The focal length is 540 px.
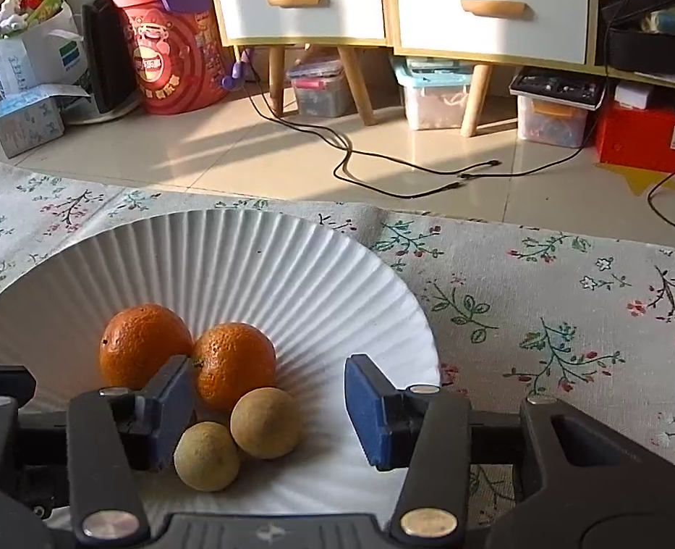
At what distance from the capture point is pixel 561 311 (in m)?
0.248

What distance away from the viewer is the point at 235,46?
115.1cm

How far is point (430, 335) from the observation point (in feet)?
0.637

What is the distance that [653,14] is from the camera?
73.5 centimetres

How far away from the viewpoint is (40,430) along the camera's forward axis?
0.253 feet

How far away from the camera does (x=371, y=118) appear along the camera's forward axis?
3.766 ft

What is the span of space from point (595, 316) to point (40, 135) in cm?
143.6

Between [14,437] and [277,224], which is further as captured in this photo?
[277,224]

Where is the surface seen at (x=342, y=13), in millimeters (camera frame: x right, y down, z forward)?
(21, -510, 975)

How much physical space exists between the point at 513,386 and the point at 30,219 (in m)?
0.346

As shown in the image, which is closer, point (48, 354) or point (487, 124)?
point (48, 354)

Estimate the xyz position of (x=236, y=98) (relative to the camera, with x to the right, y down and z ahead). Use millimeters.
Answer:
(-253, -451, 1320)

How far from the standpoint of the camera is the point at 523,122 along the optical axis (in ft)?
3.345

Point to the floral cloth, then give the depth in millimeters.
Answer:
[635,315], 240 millimeters

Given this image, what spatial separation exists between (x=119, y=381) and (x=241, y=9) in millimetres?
1030

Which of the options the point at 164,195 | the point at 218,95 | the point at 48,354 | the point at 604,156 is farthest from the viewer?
the point at 218,95

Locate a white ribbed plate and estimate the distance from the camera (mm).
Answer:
[273, 257], 253 mm

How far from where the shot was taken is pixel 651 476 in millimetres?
64
